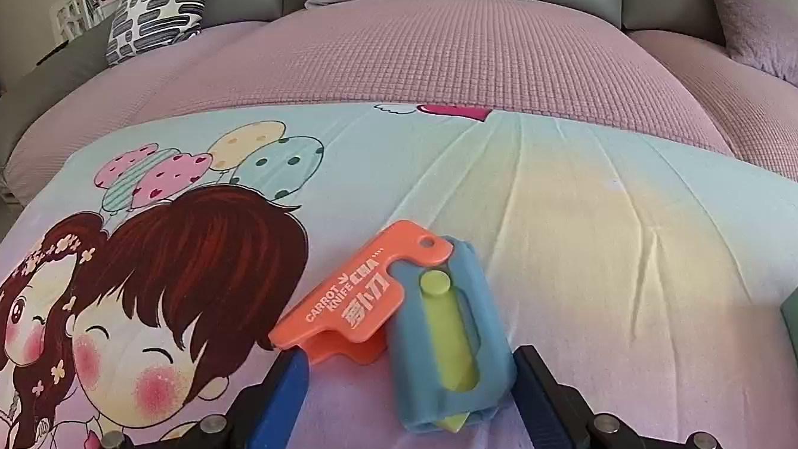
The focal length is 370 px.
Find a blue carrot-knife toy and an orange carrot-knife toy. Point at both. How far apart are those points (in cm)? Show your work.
Blue carrot-knife toy: pixel (451, 338), depth ≈ 11.5 cm
Orange carrot-knife toy: pixel (349, 304), depth ≈ 12.0 cm
Gap in the image plane ≈ 3.5 cm
Depth gap = 12.0 - 11.5 = 0.5 cm
Total distance = sqrt(gap in the image plane^2 + depth gap^2) = sqrt(3.5^2 + 0.5^2) = 3.5 cm
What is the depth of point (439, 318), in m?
0.119
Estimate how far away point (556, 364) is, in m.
0.119
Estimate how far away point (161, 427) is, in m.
0.111
